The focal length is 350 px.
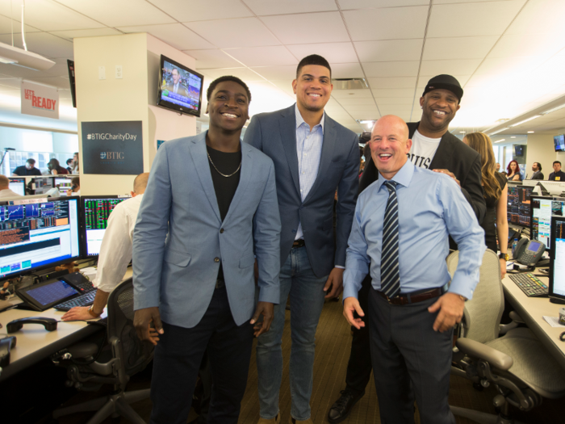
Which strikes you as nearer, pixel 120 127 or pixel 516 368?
pixel 516 368

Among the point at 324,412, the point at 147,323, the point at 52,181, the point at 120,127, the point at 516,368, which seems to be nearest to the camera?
the point at 147,323

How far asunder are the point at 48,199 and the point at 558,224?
9.66 ft

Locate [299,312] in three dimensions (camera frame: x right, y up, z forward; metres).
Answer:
(0.09, -0.52, 1.80)

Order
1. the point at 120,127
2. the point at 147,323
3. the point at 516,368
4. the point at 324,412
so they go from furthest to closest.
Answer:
the point at 120,127
the point at 324,412
the point at 516,368
the point at 147,323

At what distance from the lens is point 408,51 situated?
14.9 feet

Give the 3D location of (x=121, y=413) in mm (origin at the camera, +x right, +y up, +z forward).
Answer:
(-951, -1192, 2049)

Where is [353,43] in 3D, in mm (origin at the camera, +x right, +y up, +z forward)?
(882, 2084, 4285)

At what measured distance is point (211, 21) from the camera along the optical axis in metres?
3.70

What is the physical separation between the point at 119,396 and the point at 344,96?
670cm

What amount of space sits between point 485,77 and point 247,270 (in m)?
6.12

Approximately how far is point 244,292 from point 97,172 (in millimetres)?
3531

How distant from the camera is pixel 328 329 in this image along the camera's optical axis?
3373 millimetres

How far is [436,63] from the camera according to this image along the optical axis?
5.00m

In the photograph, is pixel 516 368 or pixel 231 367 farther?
pixel 516 368

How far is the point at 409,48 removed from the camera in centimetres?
446

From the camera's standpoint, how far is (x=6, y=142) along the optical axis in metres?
13.7

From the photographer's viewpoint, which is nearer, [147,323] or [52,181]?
[147,323]

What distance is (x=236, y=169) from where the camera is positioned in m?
1.48

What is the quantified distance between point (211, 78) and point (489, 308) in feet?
18.9

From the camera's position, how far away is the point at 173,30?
3963mm

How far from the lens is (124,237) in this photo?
1.81 meters

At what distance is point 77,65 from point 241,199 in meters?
3.95
